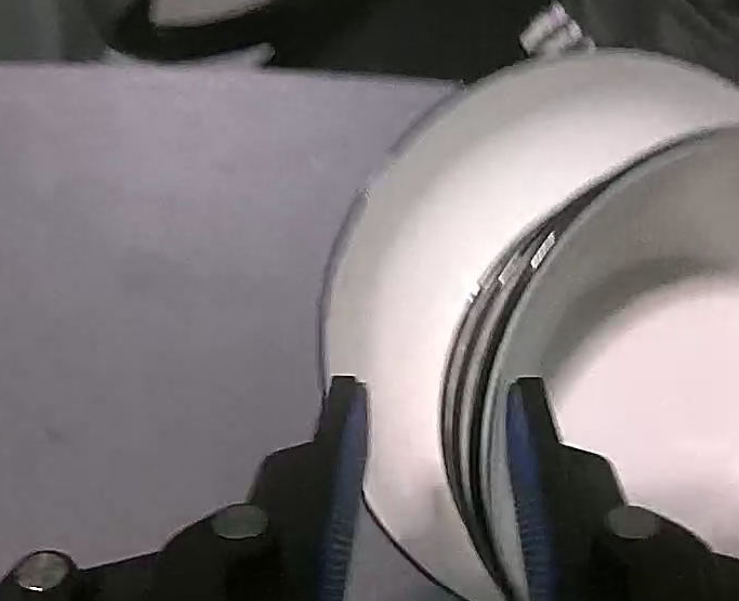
Q: Estimate the distance from the camera to the grey table seen at (57,253). Round it.
A: 9 inches.
Q: Identify whichever of the spot at (65,362) and the spot at (347,443) lies farther from the camera.
A: The spot at (65,362).
Q: What's the z-distance of the spot at (267,205) from the camera? Round it.
A: 9 inches.
